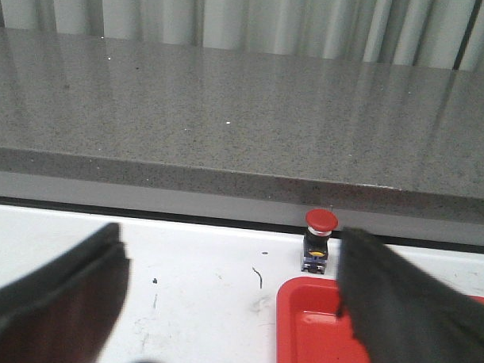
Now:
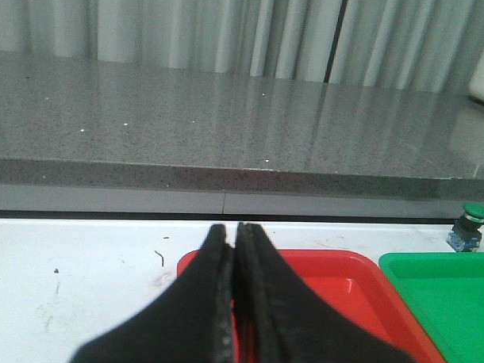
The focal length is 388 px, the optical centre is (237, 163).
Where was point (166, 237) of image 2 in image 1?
[265, 252]
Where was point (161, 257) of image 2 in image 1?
[259, 277]
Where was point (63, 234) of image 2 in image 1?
[163, 238]
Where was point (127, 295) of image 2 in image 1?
[223, 319]
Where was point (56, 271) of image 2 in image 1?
[155, 281]
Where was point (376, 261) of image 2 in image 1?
out of view
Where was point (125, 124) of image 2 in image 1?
[228, 123]
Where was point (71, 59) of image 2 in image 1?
[177, 46]
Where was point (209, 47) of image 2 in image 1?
[318, 31]
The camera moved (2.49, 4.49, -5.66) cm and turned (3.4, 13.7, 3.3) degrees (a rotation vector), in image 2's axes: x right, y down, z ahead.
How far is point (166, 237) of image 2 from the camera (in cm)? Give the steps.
Same point in image 1: (265, 252)
Lens distortion: small
Corrected for the turn = (265, 252) rotated by (-3.4, -13.7, -3.3) degrees = (177, 279)
Parallax in y = 279 − 237 = 42 px
Pixels from centre = 279 − 163 = 116 px
Depth = (focal length × move down − pixels from centre × move ahead) / parallax = (388 × 4.49 − 116 × (-5.66)) / 42 = (1742.12 − (-656.56)) / 42 = 2398.68 / 42 = 57.1 cm
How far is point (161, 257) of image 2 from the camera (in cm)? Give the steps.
Same point in image 1: (259, 277)
Lens distortion: small
Corrected for the turn = (259, 277) rotated by (-3.4, -13.7, -3.3) degrees = (172, 305)
Parallax in y = 305 − 257 = 48 px
Pixels from centre = 305 − 163 = 142 px
Depth = (focal length × move down − pixels from centre × move ahead) / parallax = (388 × 4.49 − 142 × (-5.66)) / 48 = (1742.12 − (-803.72)) / 48 = 2545.84 / 48 = 53.0 cm
